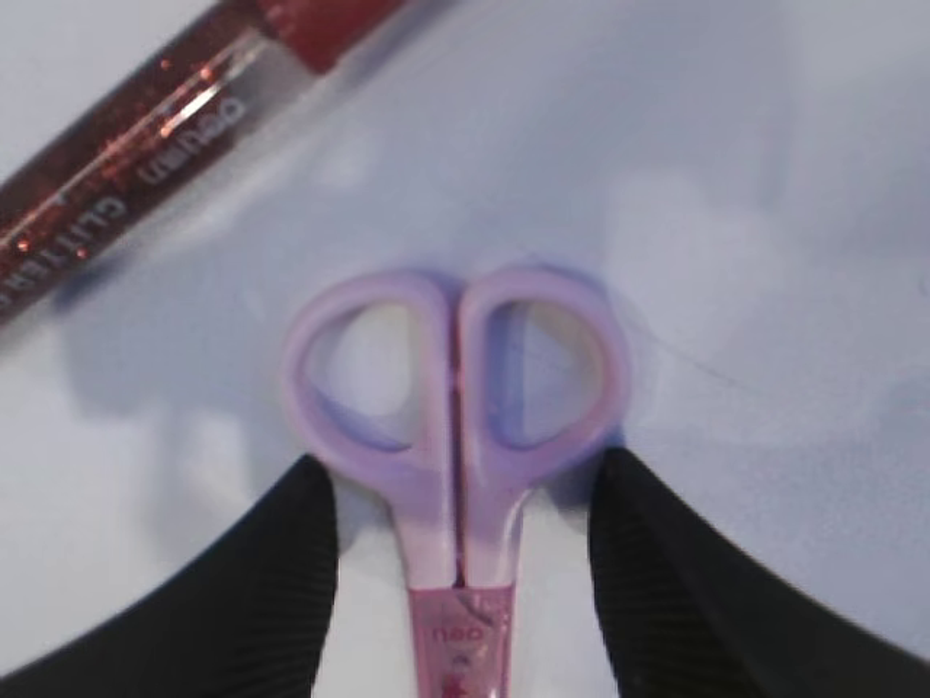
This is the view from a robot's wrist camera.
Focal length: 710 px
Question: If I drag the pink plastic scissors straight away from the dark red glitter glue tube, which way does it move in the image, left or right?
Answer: right

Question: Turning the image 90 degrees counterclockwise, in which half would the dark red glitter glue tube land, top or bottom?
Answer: bottom

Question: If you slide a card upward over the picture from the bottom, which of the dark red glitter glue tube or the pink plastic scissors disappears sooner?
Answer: the pink plastic scissors

